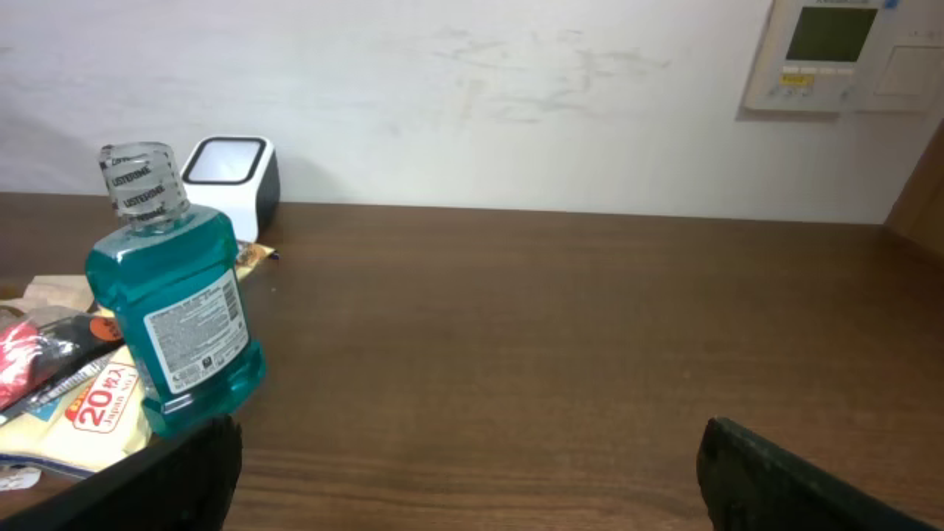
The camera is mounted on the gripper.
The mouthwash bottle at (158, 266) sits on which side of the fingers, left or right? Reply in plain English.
For alignment with the mouthwash bottle at (158, 266), the direction of travel is left.

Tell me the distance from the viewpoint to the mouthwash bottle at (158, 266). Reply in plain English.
The mouthwash bottle at (158, 266) sits 24.6 centimetres from the camera.

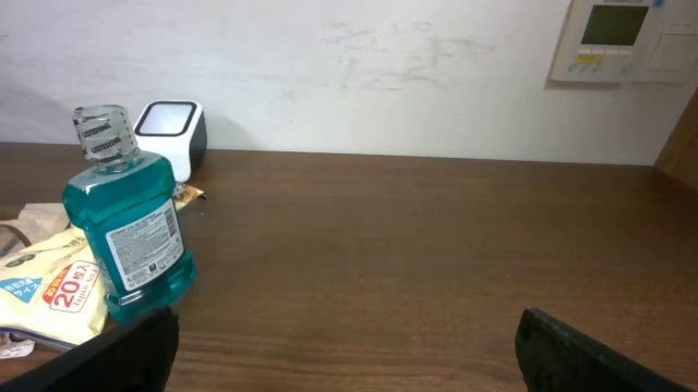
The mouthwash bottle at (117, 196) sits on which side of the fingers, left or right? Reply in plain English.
For alignment with the mouthwash bottle at (117, 196), the direction of travel is left.

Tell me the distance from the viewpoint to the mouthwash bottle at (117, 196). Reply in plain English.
The mouthwash bottle at (117, 196) sits 24.6 centimetres from the camera.

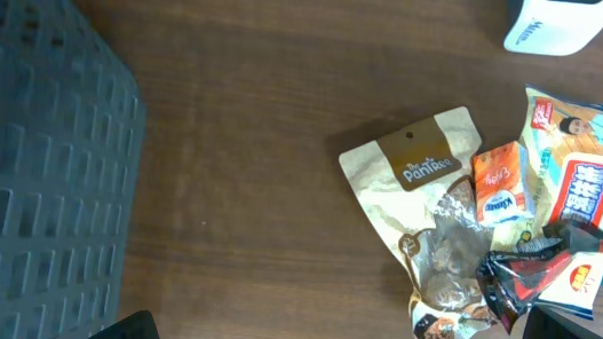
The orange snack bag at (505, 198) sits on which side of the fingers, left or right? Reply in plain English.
For alignment with the orange snack bag at (505, 198), the direction of travel is right.

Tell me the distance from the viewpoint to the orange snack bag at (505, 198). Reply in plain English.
The orange snack bag at (505, 198) sits 35.0 centimetres from the camera.

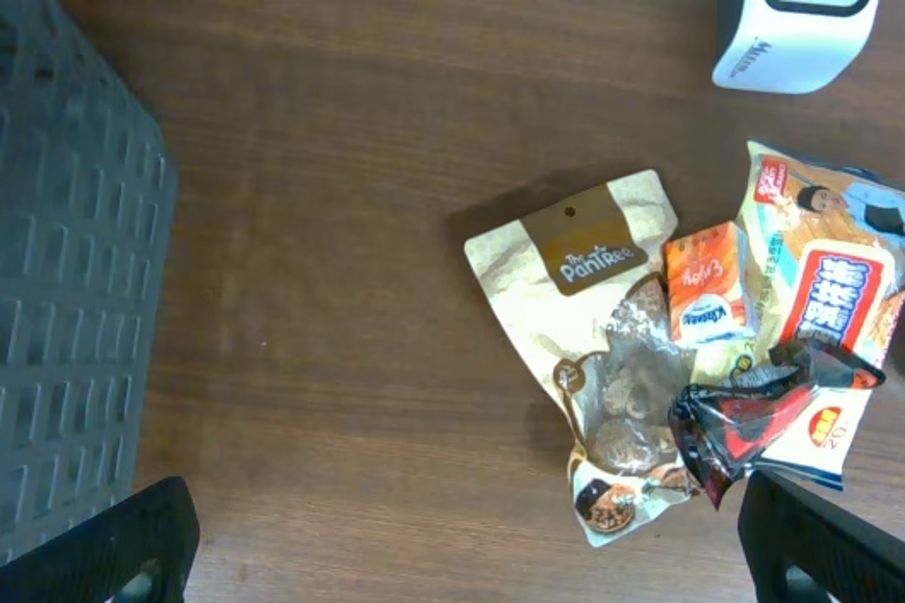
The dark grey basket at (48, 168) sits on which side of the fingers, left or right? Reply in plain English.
For alignment with the dark grey basket at (48, 168), the direction of travel is left.

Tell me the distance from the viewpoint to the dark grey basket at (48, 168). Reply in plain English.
The dark grey basket at (48, 168) sits 25.1 centimetres from the camera.

